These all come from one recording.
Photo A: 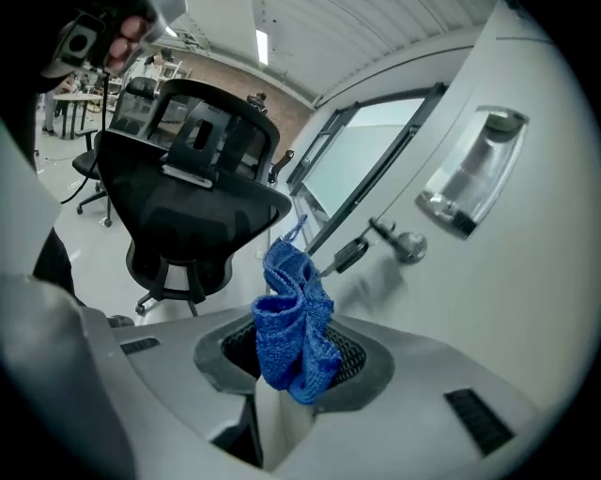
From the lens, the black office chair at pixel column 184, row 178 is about 19 centimeters away.
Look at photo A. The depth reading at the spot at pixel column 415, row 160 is 9 centimeters.
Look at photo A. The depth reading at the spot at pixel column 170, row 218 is 27 centimeters.
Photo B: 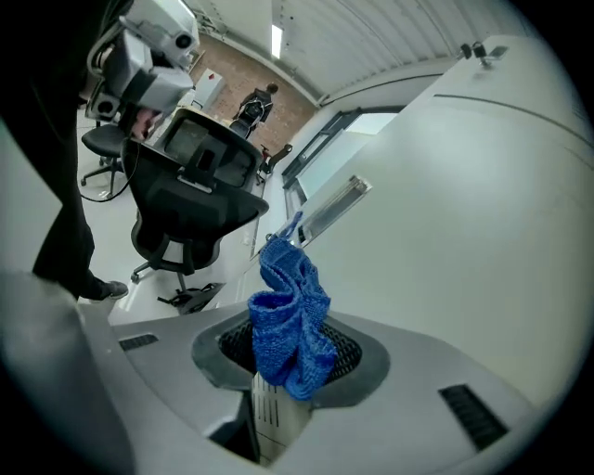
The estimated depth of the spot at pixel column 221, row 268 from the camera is 124 centimeters.
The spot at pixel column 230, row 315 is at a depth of 7 centimeters.
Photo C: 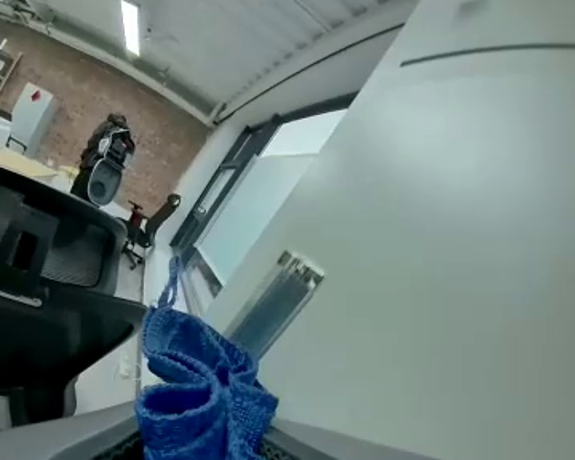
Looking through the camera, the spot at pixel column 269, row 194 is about 212 centimeters away.
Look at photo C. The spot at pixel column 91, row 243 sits 30 centimeters from the camera.
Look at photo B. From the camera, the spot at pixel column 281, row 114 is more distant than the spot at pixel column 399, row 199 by 304 centimeters.
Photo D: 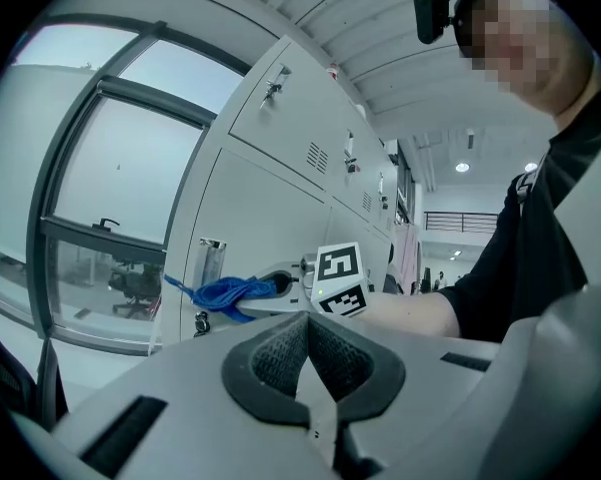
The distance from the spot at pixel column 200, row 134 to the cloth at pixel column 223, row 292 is 101 centimeters.
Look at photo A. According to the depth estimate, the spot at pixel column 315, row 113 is 305 centimeters from the camera.
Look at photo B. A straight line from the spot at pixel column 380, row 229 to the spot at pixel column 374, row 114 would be 269 centimeters long.
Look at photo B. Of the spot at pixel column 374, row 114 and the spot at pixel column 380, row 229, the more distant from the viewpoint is the spot at pixel column 374, row 114.
